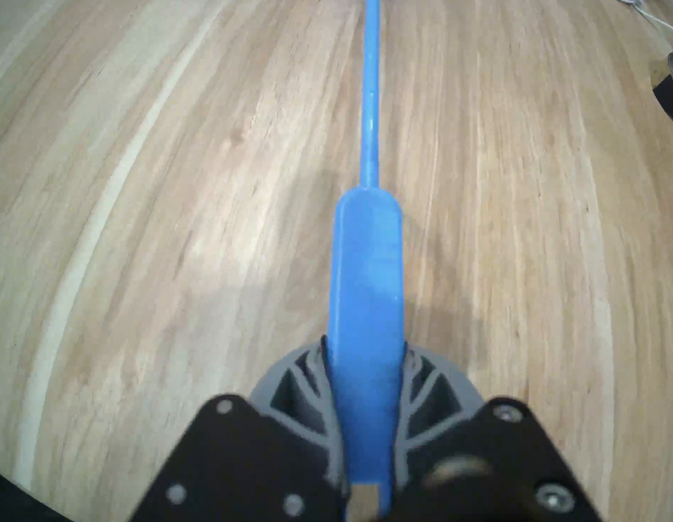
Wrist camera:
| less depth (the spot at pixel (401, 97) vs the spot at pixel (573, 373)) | spot at pixel (573, 373) |
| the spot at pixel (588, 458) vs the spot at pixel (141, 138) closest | spot at pixel (588, 458) |
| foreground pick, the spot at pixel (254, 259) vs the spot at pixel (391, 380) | spot at pixel (391, 380) |
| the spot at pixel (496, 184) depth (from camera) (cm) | 19.9 |
